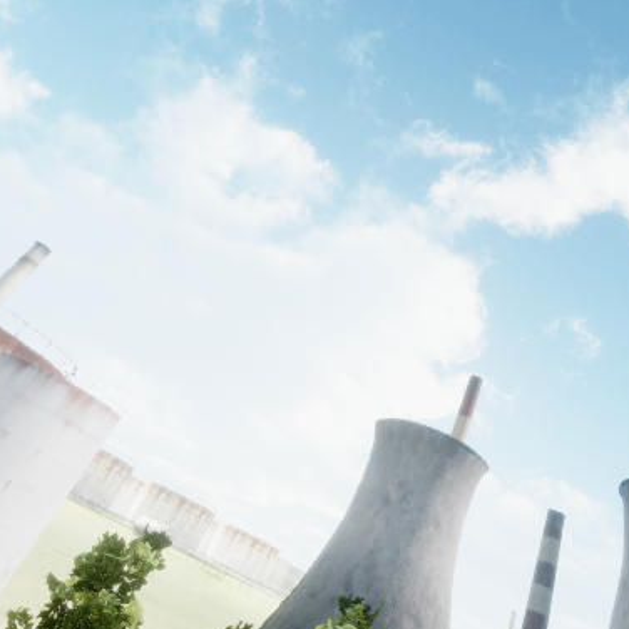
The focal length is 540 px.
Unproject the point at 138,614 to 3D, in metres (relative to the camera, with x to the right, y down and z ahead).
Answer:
(-6.80, 11.84, 25.16)

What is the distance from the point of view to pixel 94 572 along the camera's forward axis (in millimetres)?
25246

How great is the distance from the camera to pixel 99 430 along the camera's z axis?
56.9 m

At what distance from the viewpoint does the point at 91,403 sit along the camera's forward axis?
5526cm

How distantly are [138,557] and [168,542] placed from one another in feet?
4.26

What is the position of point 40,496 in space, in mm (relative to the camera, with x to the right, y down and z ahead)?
(-22998, 14911, 53315)

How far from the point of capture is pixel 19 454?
170 feet

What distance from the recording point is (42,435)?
5273cm

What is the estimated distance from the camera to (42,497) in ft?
176

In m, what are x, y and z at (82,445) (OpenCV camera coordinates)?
(-20.71, 11.31, 55.57)

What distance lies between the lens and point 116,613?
25.0 m

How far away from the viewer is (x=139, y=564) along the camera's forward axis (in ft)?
84.1

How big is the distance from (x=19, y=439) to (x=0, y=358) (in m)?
8.34

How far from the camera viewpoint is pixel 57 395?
5354cm
